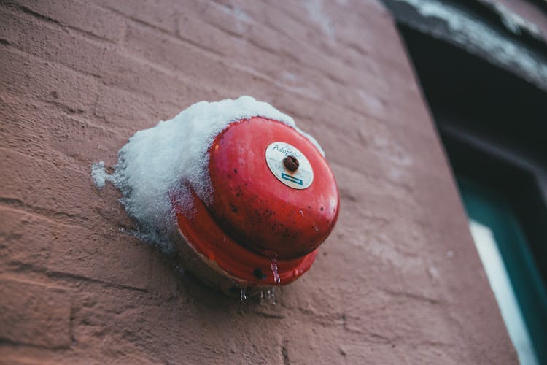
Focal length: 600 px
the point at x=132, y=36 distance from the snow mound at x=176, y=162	226 mm
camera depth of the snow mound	595 mm
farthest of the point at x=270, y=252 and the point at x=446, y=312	the point at x=446, y=312
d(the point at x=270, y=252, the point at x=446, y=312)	339 mm
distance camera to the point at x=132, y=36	736 mm
